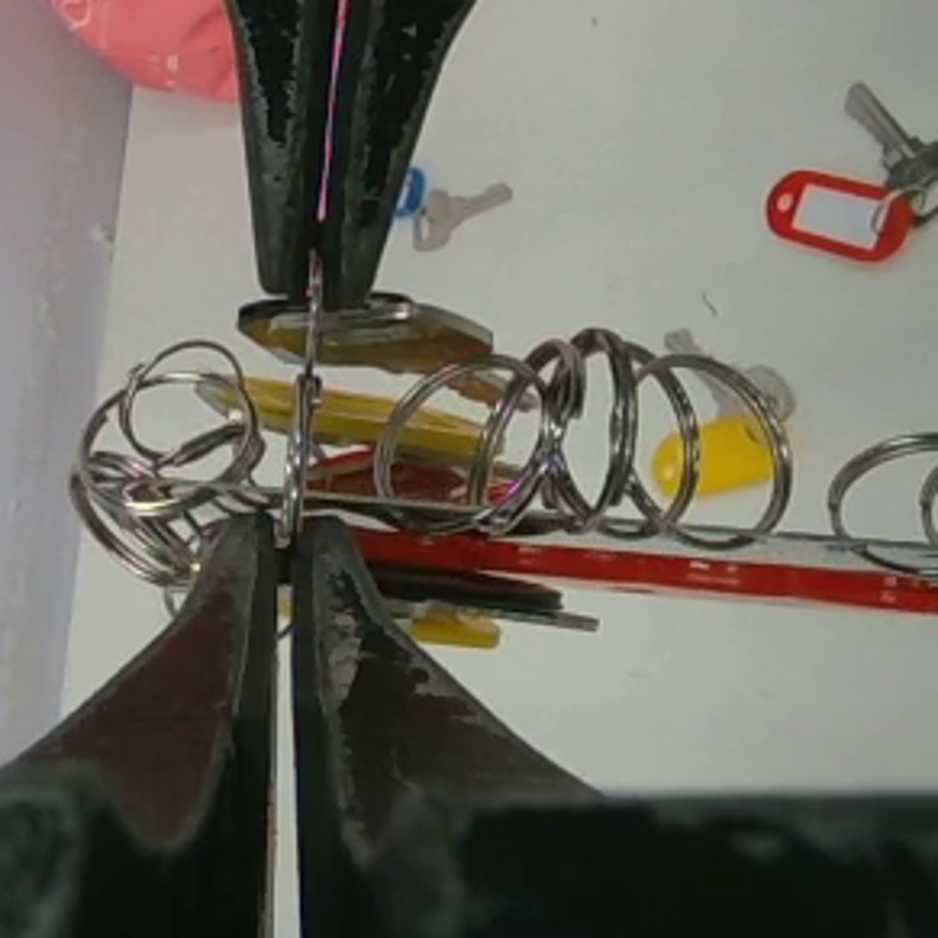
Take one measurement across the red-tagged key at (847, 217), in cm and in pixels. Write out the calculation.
Actual size ≈ 4.6 cm
Endpoints: (767, 202), (910, 230)
Size in pixels = √((910 − 767)² + (230 − 202)²) = 146 px
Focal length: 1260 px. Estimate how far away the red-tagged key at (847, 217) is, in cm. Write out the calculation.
Distance from the camera = focal length × actual size / size in pixels = 1260 × 4.6 / 146 = 39.7 cm
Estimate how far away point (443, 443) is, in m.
0.154
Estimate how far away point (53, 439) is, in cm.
71.1
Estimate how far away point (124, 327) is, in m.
0.695
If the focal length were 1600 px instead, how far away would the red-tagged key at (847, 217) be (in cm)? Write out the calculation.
Distance from the camera = focal length × actual size / size in pixels = 1600 × 4.6 / 146 = 50.4 cm
